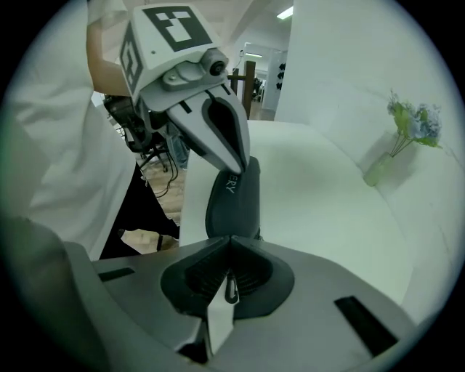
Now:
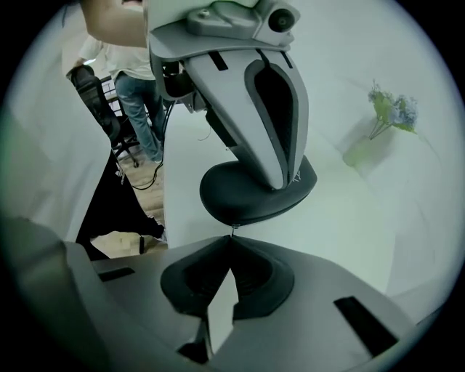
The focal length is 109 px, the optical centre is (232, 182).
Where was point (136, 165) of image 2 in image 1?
[165, 170]
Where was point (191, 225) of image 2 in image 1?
[200, 232]
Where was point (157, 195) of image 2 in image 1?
[181, 199]
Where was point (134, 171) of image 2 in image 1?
[162, 175]
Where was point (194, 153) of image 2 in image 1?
[212, 171]
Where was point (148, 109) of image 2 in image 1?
hidden
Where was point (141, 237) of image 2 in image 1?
[160, 236]
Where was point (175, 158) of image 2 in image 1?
[196, 174]
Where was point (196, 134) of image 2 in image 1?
hidden
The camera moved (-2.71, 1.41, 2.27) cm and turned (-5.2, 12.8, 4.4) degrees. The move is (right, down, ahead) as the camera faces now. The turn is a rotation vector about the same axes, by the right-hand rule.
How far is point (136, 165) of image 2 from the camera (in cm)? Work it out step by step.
Match in image 1: (165, 170)
Lens distortion: too large to triangulate
Depth ≈ 97.9 cm
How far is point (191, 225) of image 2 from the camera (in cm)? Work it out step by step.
Match in image 1: (200, 232)
Lens distortion: small
Without the rotation = (200, 232) rotated by (5.2, -12.8, -4.4) degrees = (177, 228)
Shift in x = 177 - 191 = -14 px
Pixels from centre = 177 - 232 = -55 px
Depth = (focal length * move right - pixels from centre * move ahead) / shift = (109 * (-2.71) - (-55) * 2.27) / (-14) = (-295.39 - (-124.85)) / (-14) = -170.54 / (-14) = 12.2 cm
